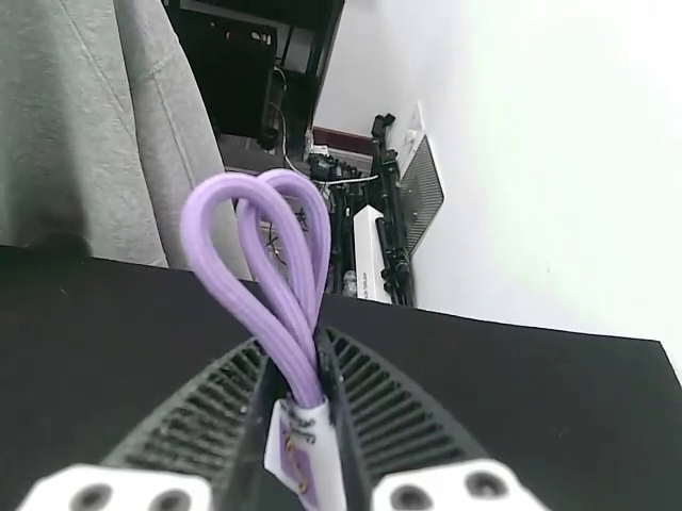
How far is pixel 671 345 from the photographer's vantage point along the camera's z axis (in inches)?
21.26

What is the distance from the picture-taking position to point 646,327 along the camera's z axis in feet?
1.925

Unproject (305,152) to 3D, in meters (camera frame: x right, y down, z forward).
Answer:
(-0.106, -0.364, 1.799)

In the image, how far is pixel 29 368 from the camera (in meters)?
0.363

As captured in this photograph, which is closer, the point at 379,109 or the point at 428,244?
the point at 428,244

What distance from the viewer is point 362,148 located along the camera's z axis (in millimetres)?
1845

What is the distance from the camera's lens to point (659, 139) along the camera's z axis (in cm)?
60.7

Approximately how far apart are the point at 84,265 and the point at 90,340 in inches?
3.02

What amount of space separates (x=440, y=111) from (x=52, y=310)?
1.111 metres

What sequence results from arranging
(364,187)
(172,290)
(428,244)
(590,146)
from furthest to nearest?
1. (364,187)
2. (428,244)
3. (590,146)
4. (172,290)

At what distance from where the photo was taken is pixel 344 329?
0.449 metres

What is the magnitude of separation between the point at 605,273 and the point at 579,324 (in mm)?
83

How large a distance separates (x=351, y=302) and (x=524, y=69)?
2.289ft

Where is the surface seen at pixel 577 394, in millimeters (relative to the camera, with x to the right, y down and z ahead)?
(232, 138, 462)

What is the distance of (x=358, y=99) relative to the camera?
1788mm

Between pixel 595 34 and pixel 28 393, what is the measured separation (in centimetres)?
86.1

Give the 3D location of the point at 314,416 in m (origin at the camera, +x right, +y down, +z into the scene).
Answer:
(-0.005, 0.043, 0.124)

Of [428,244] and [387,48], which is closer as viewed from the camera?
[428,244]

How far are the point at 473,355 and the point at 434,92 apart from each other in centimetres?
104.3

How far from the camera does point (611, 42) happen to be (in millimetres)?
712

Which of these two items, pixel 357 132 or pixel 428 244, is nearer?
pixel 428 244

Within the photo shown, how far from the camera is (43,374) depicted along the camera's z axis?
1.190 ft

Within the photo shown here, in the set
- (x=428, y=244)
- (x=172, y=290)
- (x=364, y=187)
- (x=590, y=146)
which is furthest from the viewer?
(x=364, y=187)
